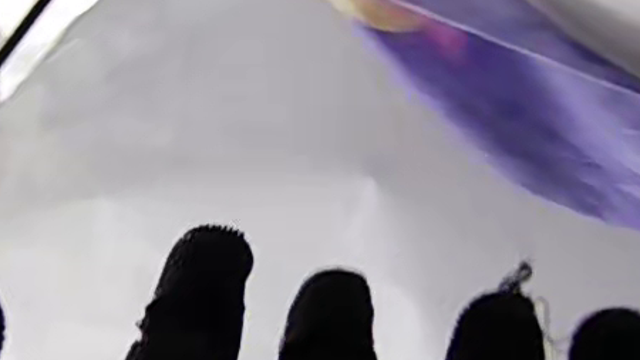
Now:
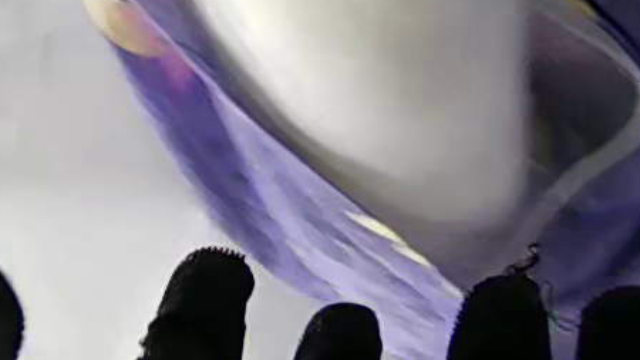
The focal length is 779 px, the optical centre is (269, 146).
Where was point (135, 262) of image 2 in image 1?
[308, 243]
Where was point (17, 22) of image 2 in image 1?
[155, 22]
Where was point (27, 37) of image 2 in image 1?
[167, 36]
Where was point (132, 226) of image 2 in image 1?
[300, 208]
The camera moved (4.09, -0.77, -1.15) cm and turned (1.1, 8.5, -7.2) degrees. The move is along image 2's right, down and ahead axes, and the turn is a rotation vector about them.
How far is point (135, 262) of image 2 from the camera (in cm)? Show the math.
Match in image 1: (308, 243)
Lens distortion: small
With the camera's turn undone = (308, 243) rotated by (-1.1, -8.5, 7.2) degrees = (179, 256)
Disparity in x = 179 − 135 = 44 px
Pixels from centre = 179 − 269 = -90 px
Depth = (focal length × move right − pixels from centre × move ahead) ÷ disparity = (779 × 4.09 − (-90) × (-1.15)) ÷ 44 = (3186.11 − 103.5) ÷ 44 = 3082.61 ÷ 44 = 70.1 cm
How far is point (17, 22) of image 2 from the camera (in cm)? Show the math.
Match in image 1: (155, 22)
Lens distortion: small
With the camera's turn undone = (155, 22) rotated by (-1.1, -8.5, 7.2) degrees = (51, 12)
Disparity in x = 51 − 17 = 34 px
Pixels from centre = 51 − 269 = -218 px
Depth = (focal length × move right − pixels from centre × move ahead) ÷ disparity = (779 × 4.09 − (-218) × (-1.15)) ÷ 34 = (3186.11 − 250.7) ÷ 34 = 2935.41 ÷ 34 = 86.3 cm
